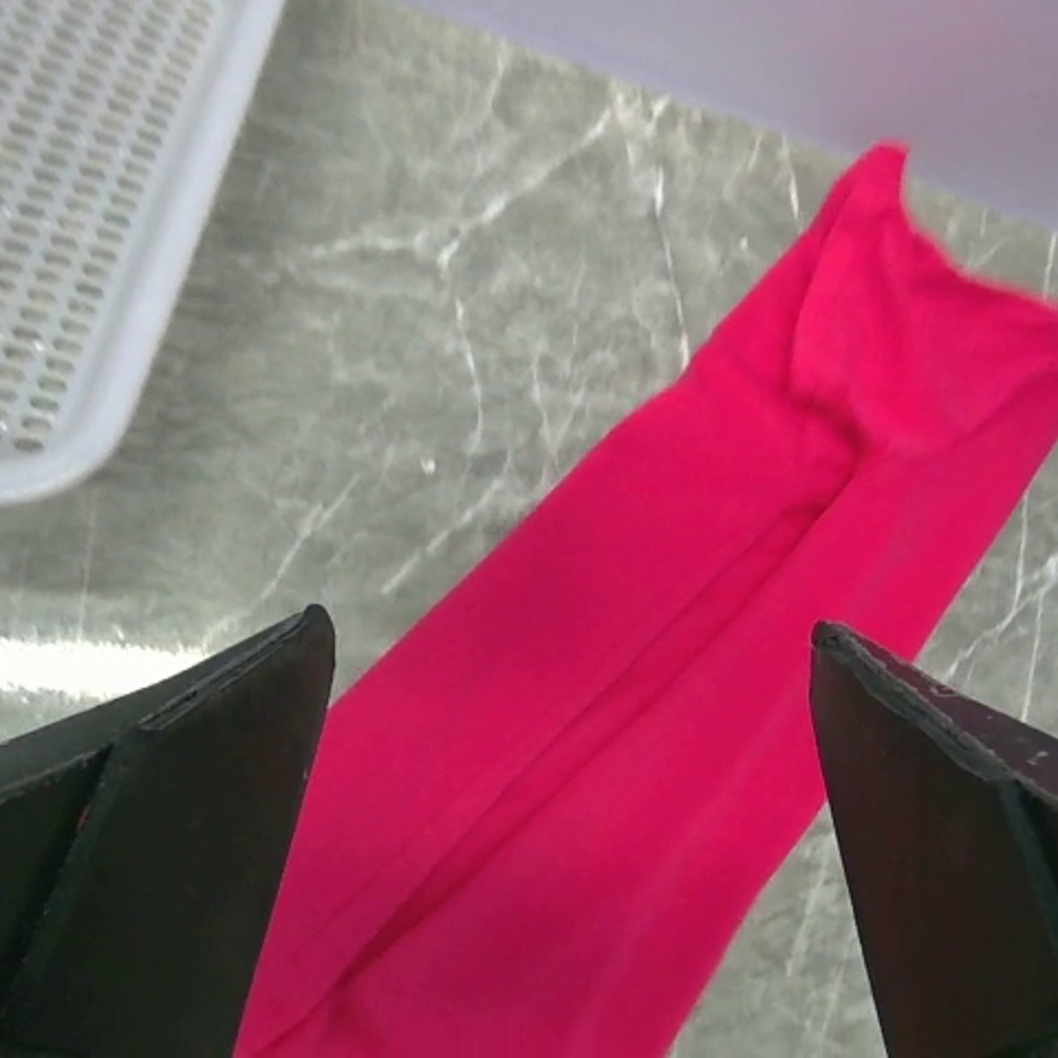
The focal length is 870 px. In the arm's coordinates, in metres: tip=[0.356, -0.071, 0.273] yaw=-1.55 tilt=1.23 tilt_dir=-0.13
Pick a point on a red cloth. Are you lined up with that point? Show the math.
Red cloth: pixel (558, 794)
Going straight down, the gripper lands at: (364, 740)
Offset right in the picture ~ 0.089 m
Offset up in the picture ~ -0.021 m
Picture right, in the arm's axes = (cos(yaw), sin(yaw)) = (cos(-1.55), sin(-1.55)) = (0.021, -1.000)
Picture up, in the arm's axes = (-sin(yaw), cos(yaw)) = (1.000, 0.021)
Move = offset right * picture right + offset up * picture up = 0.089 * (0.021, -1.000) + (-0.021) * (1.000, 0.021) = (-0.019, -0.089) m
New position = tip + move = (0.356, -0.071) + (-0.019, -0.089) = (0.337, -0.160) m
Length of the move = sqrt((-0.019)**2 + (-0.089)**2) = 0.091 m
Lined up (within 0.02 m)? 0.091 >= 0.02, so no
